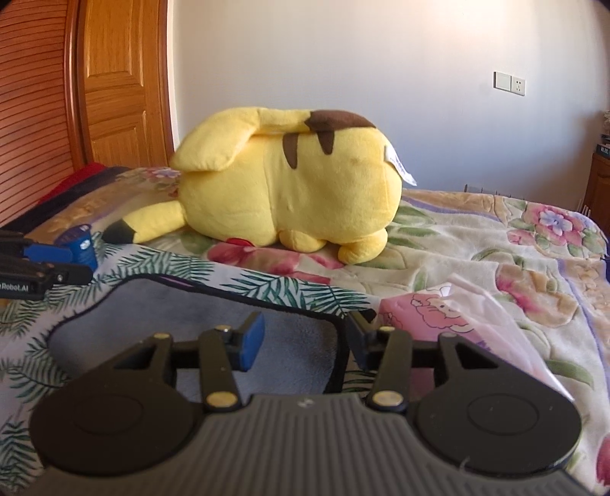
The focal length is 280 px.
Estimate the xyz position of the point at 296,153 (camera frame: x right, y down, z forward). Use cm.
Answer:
(-1.6, -14.2, 39.6)

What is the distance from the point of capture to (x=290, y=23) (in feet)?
3.500

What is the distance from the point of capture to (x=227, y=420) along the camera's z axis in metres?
0.049

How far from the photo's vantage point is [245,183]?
1.329 feet

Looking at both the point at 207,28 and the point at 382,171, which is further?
the point at 207,28

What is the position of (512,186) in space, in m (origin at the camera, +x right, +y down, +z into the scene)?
(1.005, -0.317, 1.091)

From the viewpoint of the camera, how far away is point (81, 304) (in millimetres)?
278

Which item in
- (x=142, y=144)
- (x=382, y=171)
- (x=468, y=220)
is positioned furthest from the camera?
(x=142, y=144)

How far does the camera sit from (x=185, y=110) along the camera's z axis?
1.495m

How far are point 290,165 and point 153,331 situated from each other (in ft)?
0.944

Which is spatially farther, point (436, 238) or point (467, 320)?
point (436, 238)

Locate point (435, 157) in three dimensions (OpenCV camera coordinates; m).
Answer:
(0.612, -0.441, 1.193)

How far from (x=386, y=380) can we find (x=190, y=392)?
0.543 feet

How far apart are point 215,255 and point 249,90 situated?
1.268 meters

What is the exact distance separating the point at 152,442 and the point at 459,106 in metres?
1.409

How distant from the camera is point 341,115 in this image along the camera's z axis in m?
0.373

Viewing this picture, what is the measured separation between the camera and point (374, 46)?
102.2 cm

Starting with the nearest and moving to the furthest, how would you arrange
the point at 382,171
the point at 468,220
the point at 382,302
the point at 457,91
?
the point at 382,302, the point at 382,171, the point at 468,220, the point at 457,91

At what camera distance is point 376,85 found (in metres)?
1.121

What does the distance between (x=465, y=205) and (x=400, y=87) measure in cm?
84.6

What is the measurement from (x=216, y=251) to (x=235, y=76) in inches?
51.98

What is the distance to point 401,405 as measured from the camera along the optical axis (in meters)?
0.053

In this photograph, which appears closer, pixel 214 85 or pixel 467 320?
pixel 467 320
